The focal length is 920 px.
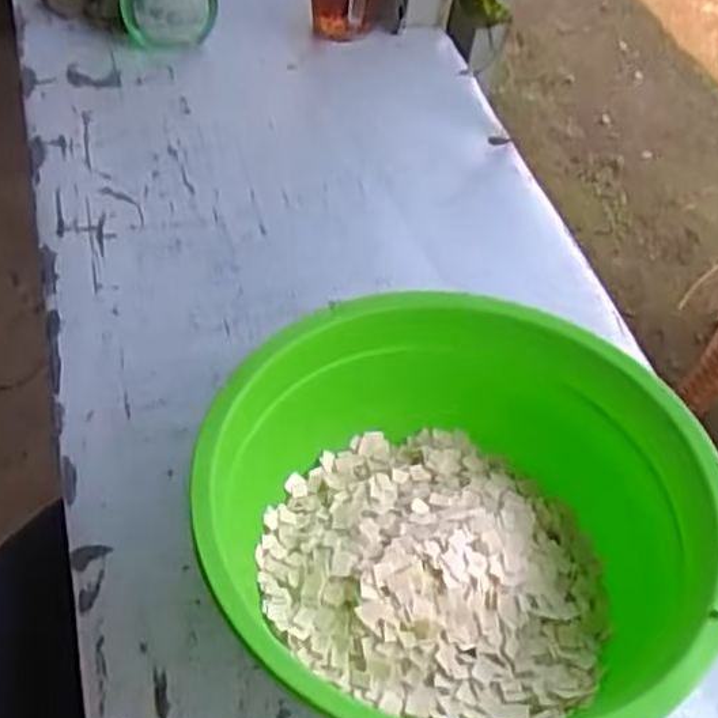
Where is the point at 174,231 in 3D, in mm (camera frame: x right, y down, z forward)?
(-147, -101, 734)

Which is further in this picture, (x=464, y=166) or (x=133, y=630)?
(x=464, y=166)

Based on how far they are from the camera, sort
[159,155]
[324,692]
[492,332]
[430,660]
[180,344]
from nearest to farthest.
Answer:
1. [324,692]
2. [430,660]
3. [492,332]
4. [180,344]
5. [159,155]

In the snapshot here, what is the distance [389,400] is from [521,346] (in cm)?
8.9

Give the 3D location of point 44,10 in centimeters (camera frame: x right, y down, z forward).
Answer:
(-31.6, -35.0, 92.7)

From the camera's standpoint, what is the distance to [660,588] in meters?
0.511

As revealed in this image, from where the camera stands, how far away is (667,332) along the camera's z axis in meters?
2.218

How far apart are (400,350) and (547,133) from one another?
218.6 centimetres

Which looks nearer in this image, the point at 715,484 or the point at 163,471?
the point at 715,484

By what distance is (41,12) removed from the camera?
0.926 meters

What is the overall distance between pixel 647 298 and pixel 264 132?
155.8 centimetres

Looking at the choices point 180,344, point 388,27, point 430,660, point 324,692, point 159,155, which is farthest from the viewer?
point 388,27

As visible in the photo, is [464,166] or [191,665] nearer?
[191,665]

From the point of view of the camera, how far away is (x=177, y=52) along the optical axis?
904mm

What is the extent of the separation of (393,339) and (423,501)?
97 millimetres

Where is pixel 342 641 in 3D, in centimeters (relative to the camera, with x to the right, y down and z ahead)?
(-0.9, 14.9, 48.2)

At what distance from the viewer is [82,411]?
597 mm

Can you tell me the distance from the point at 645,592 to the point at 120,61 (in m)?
0.684

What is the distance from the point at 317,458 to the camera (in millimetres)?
566

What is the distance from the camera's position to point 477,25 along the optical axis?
1019 millimetres

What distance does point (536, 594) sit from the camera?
0.511 m

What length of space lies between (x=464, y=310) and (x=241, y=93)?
0.422 metres

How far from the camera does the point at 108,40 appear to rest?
36.14 inches
